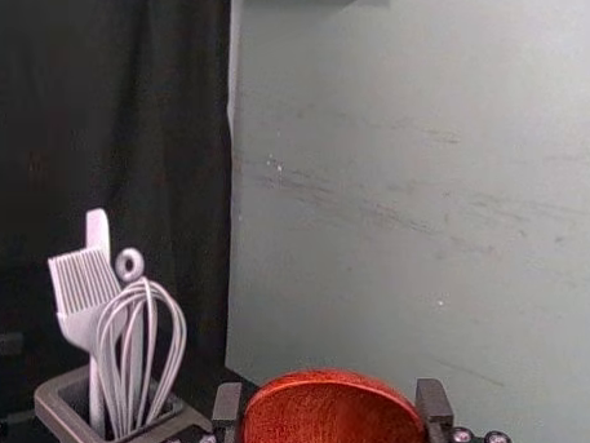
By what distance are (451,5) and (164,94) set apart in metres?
0.475

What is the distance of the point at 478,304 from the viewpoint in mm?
719

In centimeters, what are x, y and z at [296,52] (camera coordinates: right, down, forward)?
(0.2, -27.5, 82.0)

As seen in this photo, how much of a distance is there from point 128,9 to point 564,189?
0.681m

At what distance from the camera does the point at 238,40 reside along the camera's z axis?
34.75 inches

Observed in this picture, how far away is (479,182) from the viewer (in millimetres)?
684

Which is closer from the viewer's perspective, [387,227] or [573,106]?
[573,106]

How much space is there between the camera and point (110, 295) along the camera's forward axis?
0.935 ft

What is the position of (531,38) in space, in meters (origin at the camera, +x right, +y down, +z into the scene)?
(0.287, -0.223, 0.609)

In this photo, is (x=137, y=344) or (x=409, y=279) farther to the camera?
(x=409, y=279)

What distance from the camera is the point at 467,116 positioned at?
2.217ft

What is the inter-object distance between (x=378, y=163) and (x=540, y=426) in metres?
0.432

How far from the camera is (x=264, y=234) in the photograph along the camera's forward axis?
942mm

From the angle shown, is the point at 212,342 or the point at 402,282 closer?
the point at 402,282

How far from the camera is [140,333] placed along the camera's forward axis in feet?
0.987

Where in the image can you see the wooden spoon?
(333, 437)

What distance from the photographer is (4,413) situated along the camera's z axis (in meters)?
0.513

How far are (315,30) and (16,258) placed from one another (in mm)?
600
